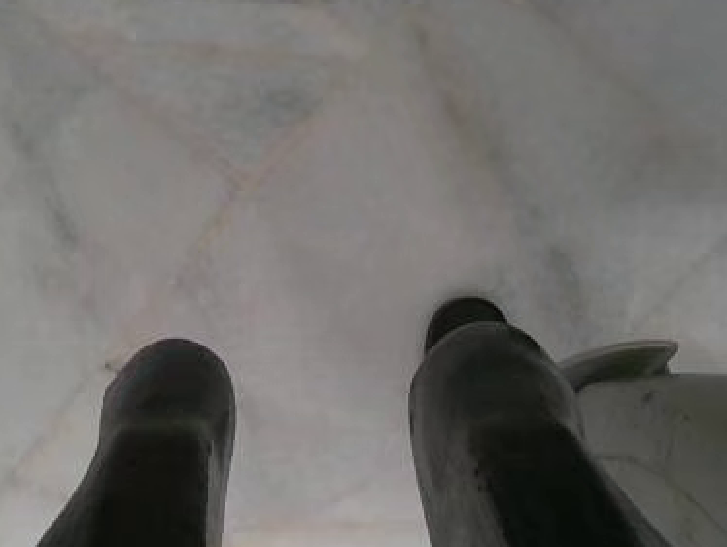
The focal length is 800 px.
- What's the z-distance of pixel (205, 195) from the camera? Roughly is fine.
- 595mm.
- What's the depth of pixel (253, 267) in this frame? Roughly is fine.
- 595mm.
- What's the depth of pixel (568, 331) in this frame? Roughly is fine.
- 598mm.
- What's the z-distance of pixel (516, 152) from the camera? Roughly is fine.
- 597mm.
- Using depth, how far is pixel (568, 331) from pixel (205, 195)? Roughly is fine.
- 286mm.
- Quick one: depth of pixel (282, 162)? Roughly is fine.
- 595mm.
